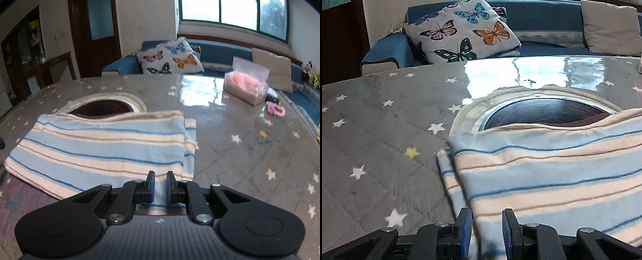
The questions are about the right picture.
Is the separation between the folded striped cloth located at <586, 180> and the camera under 100 mm? True or false?
false

Work out how far the worktop located at <334, 159> is from the camera's viewpoint. Roughly is fine.
309 mm

distance camera pixel <413, 211>
Roughly is fine.
237 mm

Please compute the straight-line distance between the folded striped cloth located at <586, 180> and pixel <419, 109>. Roughly is fine.
280 mm

